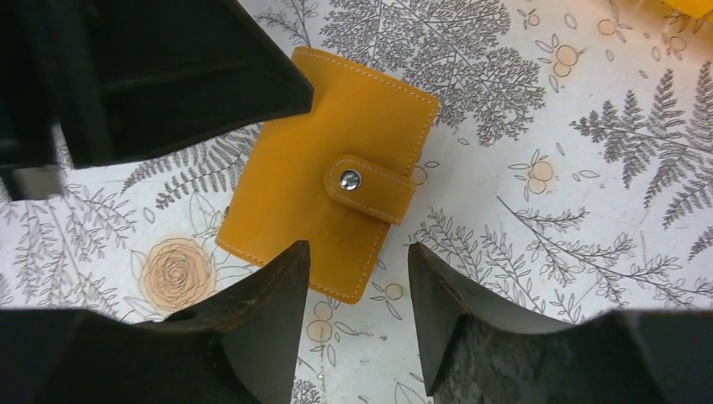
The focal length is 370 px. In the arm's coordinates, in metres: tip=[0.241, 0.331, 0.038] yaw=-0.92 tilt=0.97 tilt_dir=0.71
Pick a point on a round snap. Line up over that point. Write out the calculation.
Round snap: pixel (350, 178)
Spot straight below the gripper: (361, 249)
Error right in the image ≈ -0.004 m
Error up in the image ≈ 0.032 m
Image right, in the arm's axes = (cos(yaw), sin(yaw)) = (cos(-0.92), sin(-0.92)) = (0.606, -0.796)
Image up, in the arm's axes = (-sin(yaw), cos(yaw)) = (0.796, 0.606)
Move = error right × image right + error up × image up = -0.004 × (0.606, -0.796) + 0.032 × (0.796, 0.606) = (0.023, 0.023) m
New position = tip + move = (0.241, 0.331) + (0.023, 0.023) = (0.264, 0.354) m
Distance to move = √(0.023² + 0.023²) = 0.033 m
Lined up already (within 0.02 m)? 0.033 ≥ 0.02, so no
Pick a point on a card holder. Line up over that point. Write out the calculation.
Card holder: pixel (325, 189)
Spot straight below the gripper: (361, 249)
Error right in the image ≈ -0.016 m
Error up in the image ≈ 0.027 m
Image right, in the arm's axes = (cos(yaw), sin(yaw)) = (cos(-0.92), sin(-0.92)) = (0.606, -0.796)
Image up, in the arm's axes = (-sin(yaw), cos(yaw)) = (0.796, 0.606)
Move = error right × image right + error up × image up = -0.016 × (0.606, -0.796) + 0.027 × (0.796, 0.606) = (0.012, 0.029) m
New position = tip + move = (0.241, 0.331) + (0.012, 0.029) = (0.253, 0.360) m
Distance to move = √(0.012² + 0.029²) = 0.031 m
Lined up already (within 0.02 m)? 0.031 ≥ 0.02, so no
